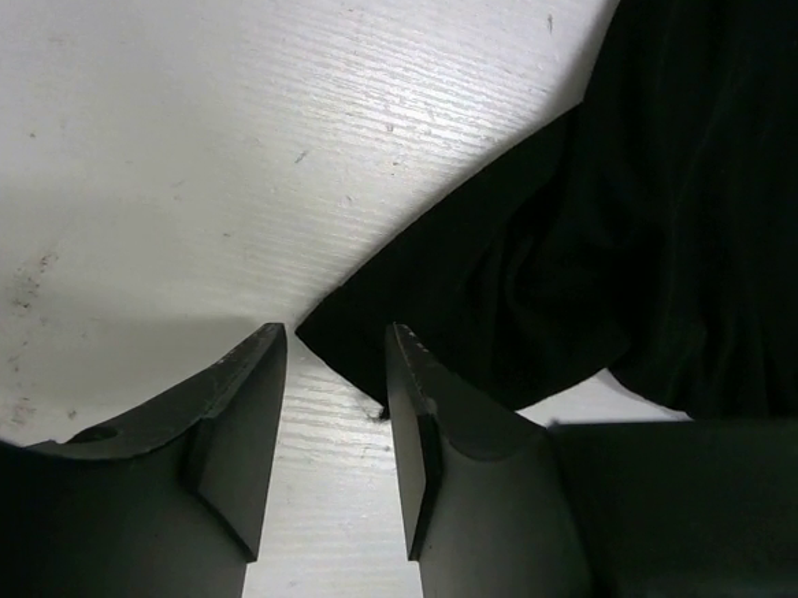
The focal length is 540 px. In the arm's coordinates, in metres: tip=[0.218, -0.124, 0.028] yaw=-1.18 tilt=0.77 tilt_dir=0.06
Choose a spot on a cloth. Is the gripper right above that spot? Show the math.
Cloth: pixel (626, 242)
Spot straight below the gripper: (317, 321)
Offset right in the picture ≈ 0.109 m
Offset up in the picture ≈ 0.022 m
Picture right, in the arm's axes = (cos(yaw), sin(yaw)) = (cos(-1.18), sin(-1.18)) = (0.381, -0.925)
Picture up, in the arm's axes = (-sin(yaw), cos(yaw)) = (0.925, 0.381)
Move = offset right * picture right + offset up * picture up = 0.109 * (0.381, -0.925) + 0.022 * (0.925, 0.381) = (0.062, -0.092) m
Target = tip + move = (0.218, -0.124) + (0.062, -0.092) = (0.280, -0.216) m
Length of the move = sqrt(0.062^2 + (-0.092)^2) = 0.111 m
Lined up (within 0.02 m)? 0.111 >= 0.02, so no
